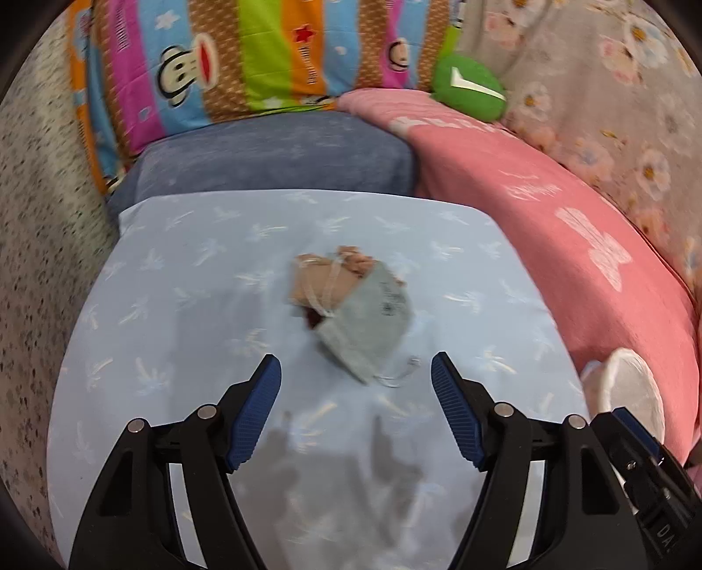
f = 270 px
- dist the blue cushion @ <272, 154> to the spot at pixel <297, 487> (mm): 591
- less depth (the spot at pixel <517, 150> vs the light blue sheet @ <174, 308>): light blue sheet @ <174, 308>
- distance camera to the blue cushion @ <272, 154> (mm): 523
